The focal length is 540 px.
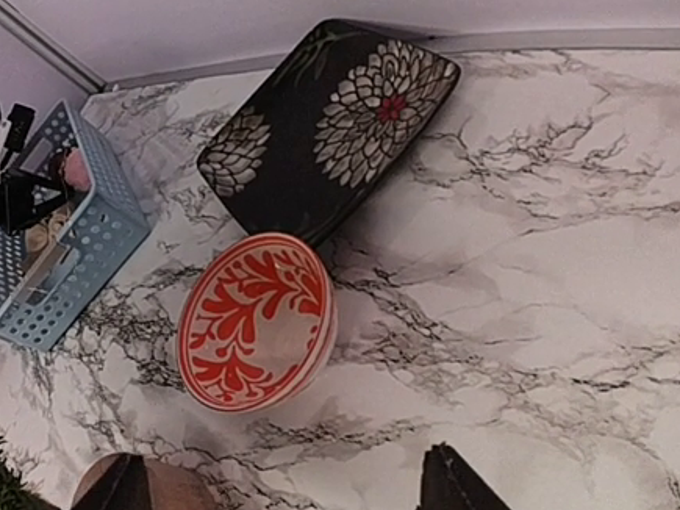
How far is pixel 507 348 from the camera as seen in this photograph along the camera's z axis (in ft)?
0.943

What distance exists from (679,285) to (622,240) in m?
0.043

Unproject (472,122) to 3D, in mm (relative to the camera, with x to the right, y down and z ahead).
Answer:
(95, -91, 367)

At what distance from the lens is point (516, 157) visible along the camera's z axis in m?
0.336

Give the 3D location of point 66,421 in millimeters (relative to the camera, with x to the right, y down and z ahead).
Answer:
(-260, 167, 460)

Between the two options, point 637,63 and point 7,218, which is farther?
point 7,218

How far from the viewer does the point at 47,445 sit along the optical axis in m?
0.460

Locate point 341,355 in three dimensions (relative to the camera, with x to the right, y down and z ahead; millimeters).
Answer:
(2, 64, 341)

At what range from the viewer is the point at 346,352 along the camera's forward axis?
1.117 feet

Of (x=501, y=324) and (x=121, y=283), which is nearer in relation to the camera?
(x=501, y=324)

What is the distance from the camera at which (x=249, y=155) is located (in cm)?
46.8

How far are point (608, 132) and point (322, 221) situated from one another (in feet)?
0.671

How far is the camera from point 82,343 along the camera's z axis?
0.501 metres

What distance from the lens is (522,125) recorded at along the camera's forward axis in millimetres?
344

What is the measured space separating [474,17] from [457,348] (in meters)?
0.271

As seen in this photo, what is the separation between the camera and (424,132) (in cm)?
38.7

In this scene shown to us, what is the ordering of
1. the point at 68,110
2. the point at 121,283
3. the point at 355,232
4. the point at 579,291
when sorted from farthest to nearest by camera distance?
1. the point at 68,110
2. the point at 121,283
3. the point at 355,232
4. the point at 579,291

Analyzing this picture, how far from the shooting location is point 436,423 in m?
0.289

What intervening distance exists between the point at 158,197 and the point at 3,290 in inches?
9.05

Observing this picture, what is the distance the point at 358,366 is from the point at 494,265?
0.103m

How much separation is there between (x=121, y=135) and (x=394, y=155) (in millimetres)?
455

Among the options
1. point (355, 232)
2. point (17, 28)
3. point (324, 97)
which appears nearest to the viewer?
point (355, 232)

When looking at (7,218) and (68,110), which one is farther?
(68,110)
